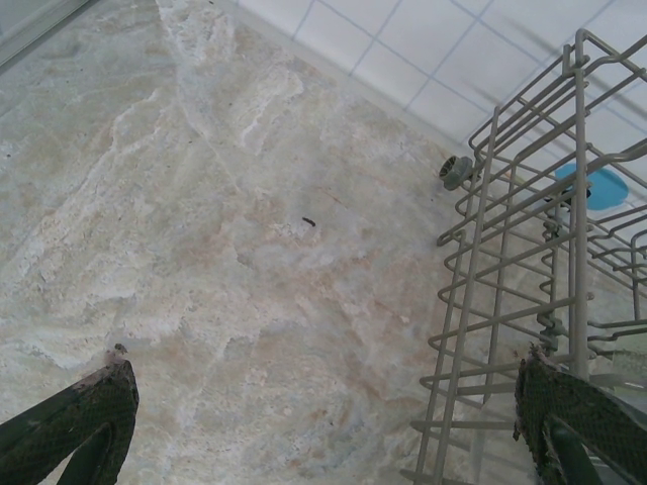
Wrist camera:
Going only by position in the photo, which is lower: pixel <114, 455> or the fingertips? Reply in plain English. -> Pixel <114, 455> is lower in the photo.
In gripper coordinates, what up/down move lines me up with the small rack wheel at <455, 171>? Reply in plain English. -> Move 3.8 cm down.
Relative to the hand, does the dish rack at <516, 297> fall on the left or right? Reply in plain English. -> I'm going with right.
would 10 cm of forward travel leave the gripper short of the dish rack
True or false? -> True.
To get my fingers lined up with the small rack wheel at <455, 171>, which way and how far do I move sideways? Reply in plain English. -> Should be 12.4 cm to the right.
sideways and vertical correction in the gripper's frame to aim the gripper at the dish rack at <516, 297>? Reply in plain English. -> You'd move 18.7 cm to the right and 15.0 cm down.
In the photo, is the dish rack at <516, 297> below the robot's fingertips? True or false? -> False.
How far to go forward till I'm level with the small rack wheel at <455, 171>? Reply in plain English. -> 29.6 cm in the pointing direction.
